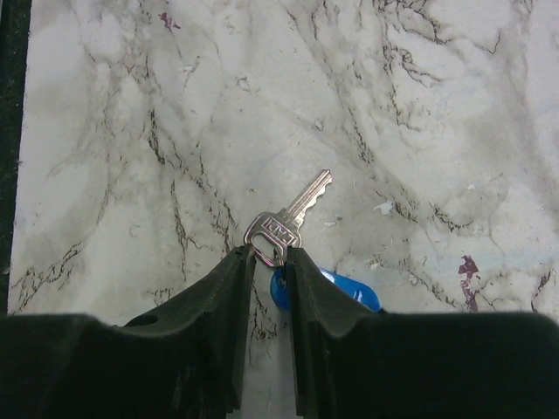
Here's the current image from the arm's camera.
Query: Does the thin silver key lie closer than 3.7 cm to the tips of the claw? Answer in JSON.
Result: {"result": true}
